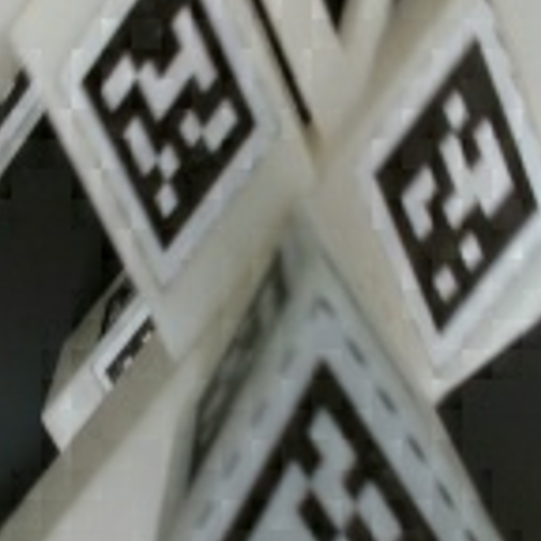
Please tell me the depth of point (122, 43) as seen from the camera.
approx. 9.5 cm

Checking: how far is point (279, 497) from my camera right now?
approx. 7.0 cm

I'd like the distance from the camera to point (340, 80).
approx. 10.5 cm

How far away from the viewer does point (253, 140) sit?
approx. 9.9 cm

